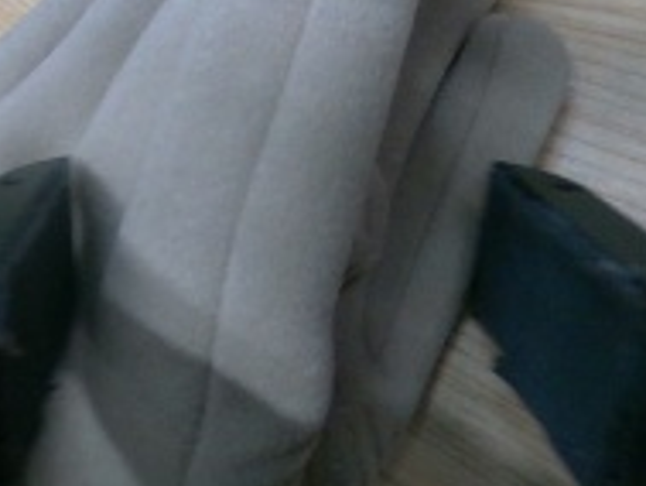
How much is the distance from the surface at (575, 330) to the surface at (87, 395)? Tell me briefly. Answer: The straight-line distance between the surface at (575, 330) and the surface at (87, 395) is 5.1 centimetres.
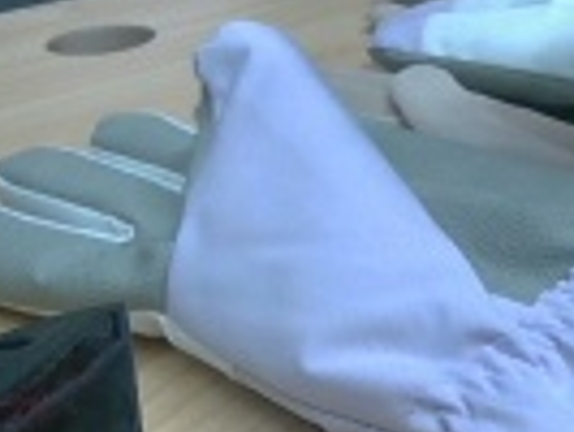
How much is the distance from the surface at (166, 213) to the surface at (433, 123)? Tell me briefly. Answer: The straight-line distance between the surface at (166, 213) and the surface at (433, 123) is 9.6 centimetres.
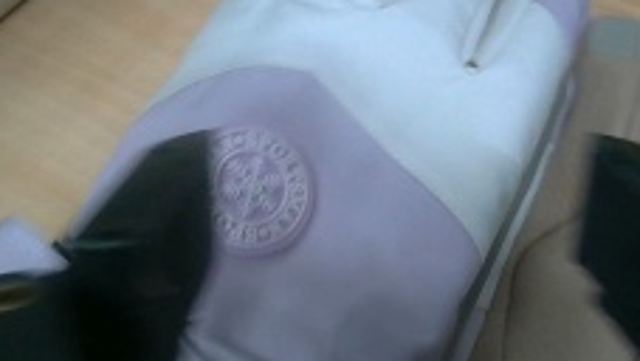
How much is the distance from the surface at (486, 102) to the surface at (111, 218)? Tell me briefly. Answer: The straight-line distance between the surface at (486, 102) and the surface at (111, 218) is 10.0 centimetres.
